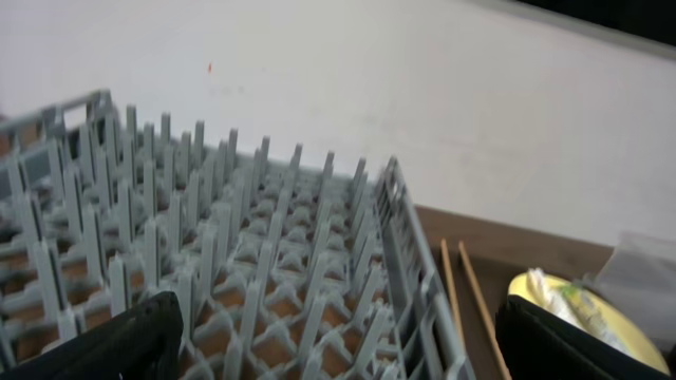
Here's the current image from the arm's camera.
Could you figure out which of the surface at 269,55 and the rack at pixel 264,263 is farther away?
The surface at 269,55
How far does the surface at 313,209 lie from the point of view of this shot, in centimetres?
55.1 cm
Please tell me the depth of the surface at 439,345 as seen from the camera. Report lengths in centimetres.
28.2 cm
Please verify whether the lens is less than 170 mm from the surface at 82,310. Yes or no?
No
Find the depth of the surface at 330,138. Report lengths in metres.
0.614 m
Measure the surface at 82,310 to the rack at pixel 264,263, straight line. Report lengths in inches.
6.5 in
